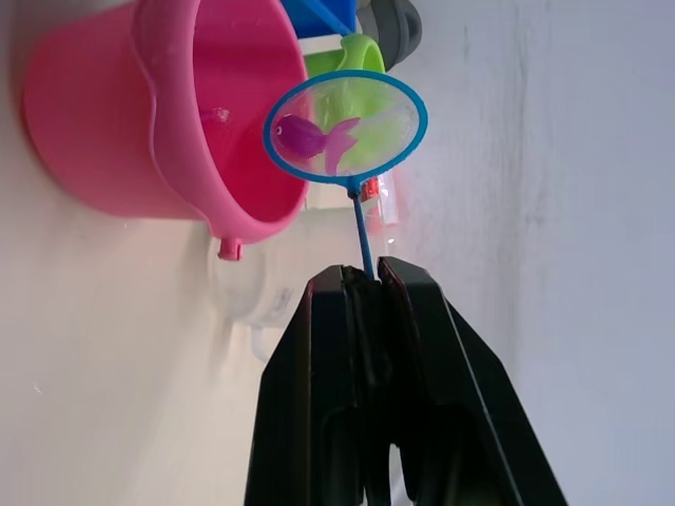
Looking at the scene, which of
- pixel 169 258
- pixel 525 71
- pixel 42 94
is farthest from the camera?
pixel 525 71

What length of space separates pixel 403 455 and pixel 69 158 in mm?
164

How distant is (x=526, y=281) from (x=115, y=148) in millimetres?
664

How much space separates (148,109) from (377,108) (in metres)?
0.097

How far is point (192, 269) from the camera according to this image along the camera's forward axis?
0.265m

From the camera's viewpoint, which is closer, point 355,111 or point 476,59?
point 355,111

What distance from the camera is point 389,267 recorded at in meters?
0.081

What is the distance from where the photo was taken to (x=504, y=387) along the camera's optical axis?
61mm

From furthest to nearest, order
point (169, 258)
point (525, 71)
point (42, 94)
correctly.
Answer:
point (525, 71) > point (169, 258) > point (42, 94)

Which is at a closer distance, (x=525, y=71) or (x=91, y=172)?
(x=91, y=172)

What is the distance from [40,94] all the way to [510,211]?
64.5cm

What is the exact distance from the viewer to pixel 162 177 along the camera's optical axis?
0.147m

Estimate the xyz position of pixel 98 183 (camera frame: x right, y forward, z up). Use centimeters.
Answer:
(-9.6, 16.5, 2.6)

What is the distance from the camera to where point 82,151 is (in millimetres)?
155

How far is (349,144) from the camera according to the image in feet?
0.589

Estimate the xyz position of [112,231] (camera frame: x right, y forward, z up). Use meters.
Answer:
(-0.109, 0.199, 0.009)

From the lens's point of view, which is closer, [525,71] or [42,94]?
[42,94]

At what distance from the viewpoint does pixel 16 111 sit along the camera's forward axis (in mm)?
154

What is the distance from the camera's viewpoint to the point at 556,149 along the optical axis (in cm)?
62.7

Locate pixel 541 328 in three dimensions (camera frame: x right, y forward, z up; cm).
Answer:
(33.8, 67.9, -13.1)

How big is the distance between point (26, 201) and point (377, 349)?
16.1cm

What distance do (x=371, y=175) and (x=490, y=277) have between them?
57.2 centimetres

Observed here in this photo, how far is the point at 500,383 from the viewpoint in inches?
2.41
